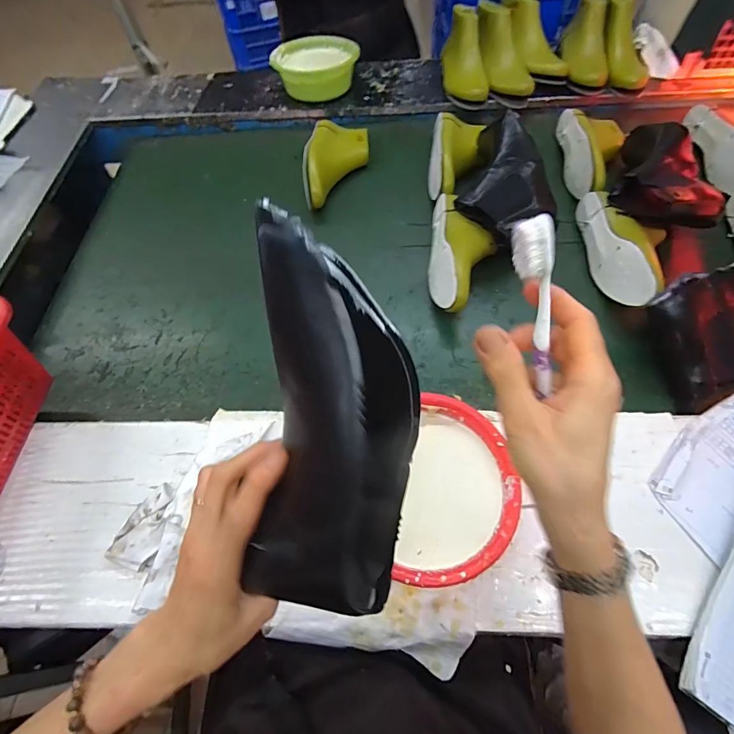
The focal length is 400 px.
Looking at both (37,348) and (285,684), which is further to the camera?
(37,348)

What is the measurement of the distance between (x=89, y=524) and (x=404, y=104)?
38.49 inches

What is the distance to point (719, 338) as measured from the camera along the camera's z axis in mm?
526

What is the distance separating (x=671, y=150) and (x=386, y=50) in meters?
0.793

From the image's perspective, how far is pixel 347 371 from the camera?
0.664ft

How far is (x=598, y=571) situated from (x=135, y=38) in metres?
1.430

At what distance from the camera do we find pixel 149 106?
967mm

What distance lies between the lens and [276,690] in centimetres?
43.0

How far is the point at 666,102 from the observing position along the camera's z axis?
2.992 feet

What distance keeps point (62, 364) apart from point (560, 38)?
1.312 meters

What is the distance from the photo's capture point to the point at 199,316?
67.7 cm

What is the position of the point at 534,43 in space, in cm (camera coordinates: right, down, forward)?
(37.6, -72.4, 90.2)

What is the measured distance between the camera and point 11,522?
487 mm

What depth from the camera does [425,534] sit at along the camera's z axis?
409mm

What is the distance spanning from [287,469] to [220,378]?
42.7cm

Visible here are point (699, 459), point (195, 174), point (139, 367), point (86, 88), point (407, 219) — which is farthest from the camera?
point (86, 88)

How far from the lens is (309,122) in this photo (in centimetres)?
93.0

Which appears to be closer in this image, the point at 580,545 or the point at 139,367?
the point at 580,545

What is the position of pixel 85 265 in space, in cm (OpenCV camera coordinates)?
(-54.2, -19.6, 77.5)

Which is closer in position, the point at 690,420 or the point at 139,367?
the point at 690,420

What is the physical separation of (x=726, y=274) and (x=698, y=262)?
7.29 inches

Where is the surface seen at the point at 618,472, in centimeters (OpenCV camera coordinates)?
(30.3, 12.7, 48.6)

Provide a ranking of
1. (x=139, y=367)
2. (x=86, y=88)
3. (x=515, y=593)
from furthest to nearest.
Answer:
(x=86, y=88)
(x=139, y=367)
(x=515, y=593)
